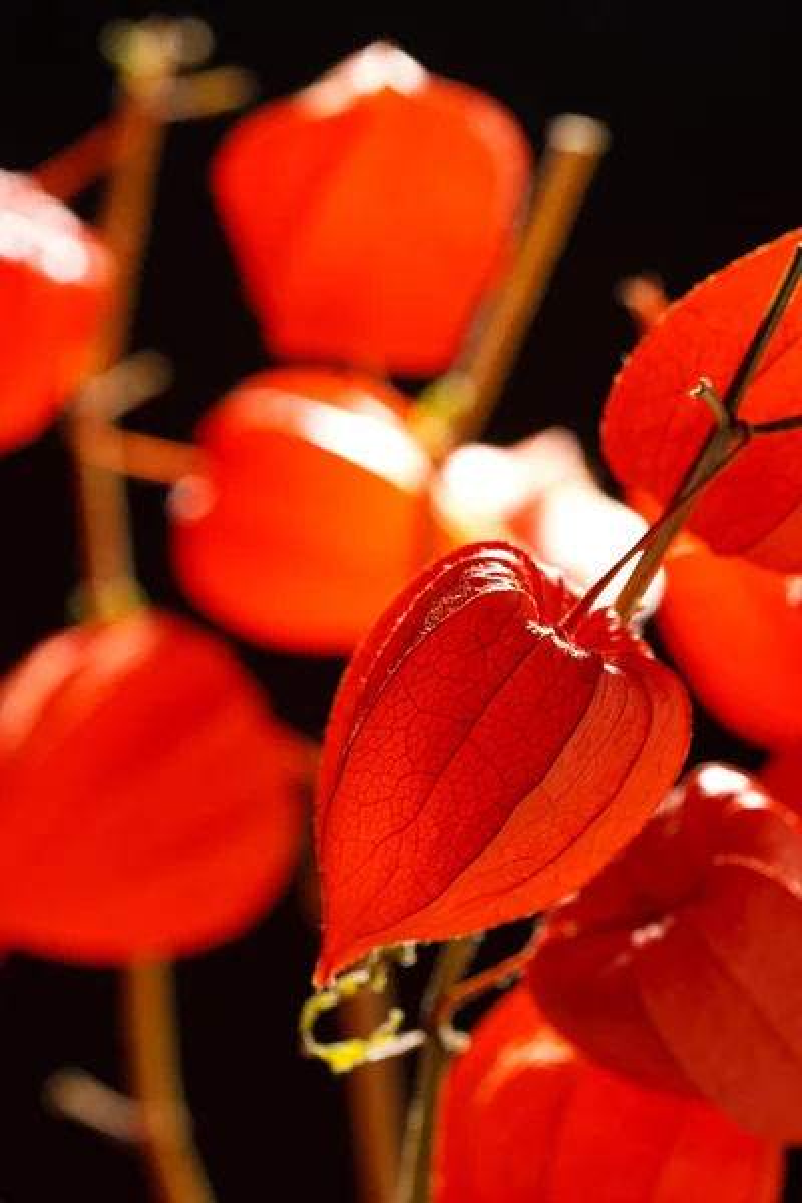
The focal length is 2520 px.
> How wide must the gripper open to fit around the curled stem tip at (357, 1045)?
1.0 centimeters
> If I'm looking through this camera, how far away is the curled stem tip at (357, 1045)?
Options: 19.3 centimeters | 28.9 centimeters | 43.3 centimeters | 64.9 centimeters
28.9 centimeters
